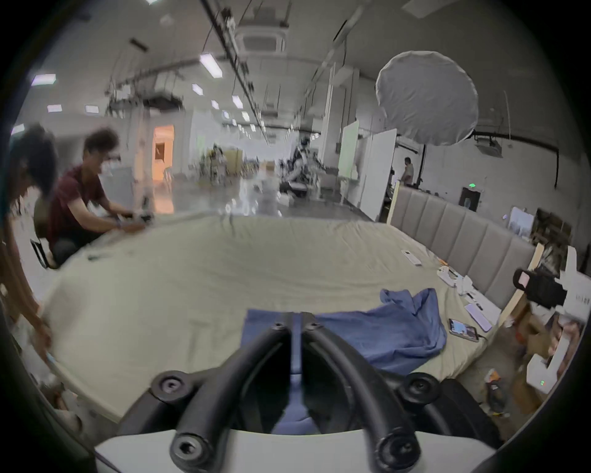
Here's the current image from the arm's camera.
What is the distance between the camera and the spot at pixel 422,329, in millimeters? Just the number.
365
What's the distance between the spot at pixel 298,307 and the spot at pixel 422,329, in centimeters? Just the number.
36.9
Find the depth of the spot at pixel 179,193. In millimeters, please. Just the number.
3681
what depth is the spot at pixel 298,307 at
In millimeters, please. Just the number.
447
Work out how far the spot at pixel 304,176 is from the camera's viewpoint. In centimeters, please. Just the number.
439.7
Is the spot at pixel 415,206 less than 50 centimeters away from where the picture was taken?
No.
